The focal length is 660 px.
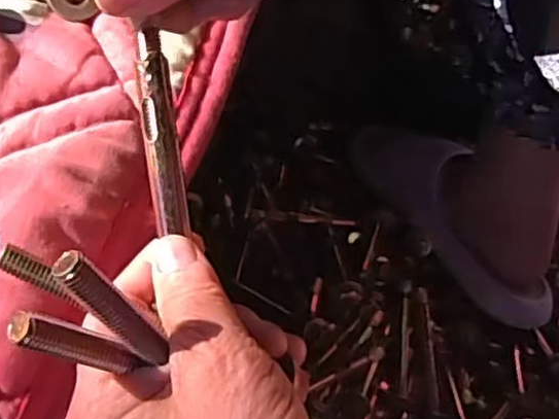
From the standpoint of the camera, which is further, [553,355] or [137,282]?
[553,355]

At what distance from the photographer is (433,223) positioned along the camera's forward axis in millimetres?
611

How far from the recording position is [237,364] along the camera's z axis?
18.0cm

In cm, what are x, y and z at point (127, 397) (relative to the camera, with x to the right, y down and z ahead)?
(-4.3, 5.3, 18.3)

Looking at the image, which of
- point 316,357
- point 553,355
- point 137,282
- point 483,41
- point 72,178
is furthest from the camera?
point 553,355

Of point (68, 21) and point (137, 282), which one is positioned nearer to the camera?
point (137, 282)

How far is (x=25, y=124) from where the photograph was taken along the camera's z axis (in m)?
0.262

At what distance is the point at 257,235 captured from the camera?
0.609 metres

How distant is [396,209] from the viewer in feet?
2.068

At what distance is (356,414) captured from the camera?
487 mm

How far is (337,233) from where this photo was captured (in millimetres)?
609

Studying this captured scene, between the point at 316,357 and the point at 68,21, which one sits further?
the point at 316,357

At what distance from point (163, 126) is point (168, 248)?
0.042 meters

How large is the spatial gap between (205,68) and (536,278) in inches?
15.53

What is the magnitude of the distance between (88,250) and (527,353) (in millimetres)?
456

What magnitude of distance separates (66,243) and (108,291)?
0.261ft

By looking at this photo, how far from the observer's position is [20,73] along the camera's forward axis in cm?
27.2

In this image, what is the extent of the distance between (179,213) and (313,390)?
0.955 feet

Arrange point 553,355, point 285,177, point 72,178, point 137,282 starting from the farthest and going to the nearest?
point 285,177 > point 553,355 > point 72,178 > point 137,282

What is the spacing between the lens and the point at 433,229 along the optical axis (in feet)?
2.007

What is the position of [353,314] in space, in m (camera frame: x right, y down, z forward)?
(0.057, 0.082, 0.523)

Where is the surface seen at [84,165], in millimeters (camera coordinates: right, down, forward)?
(-77, -18, 259)

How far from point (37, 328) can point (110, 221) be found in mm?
96
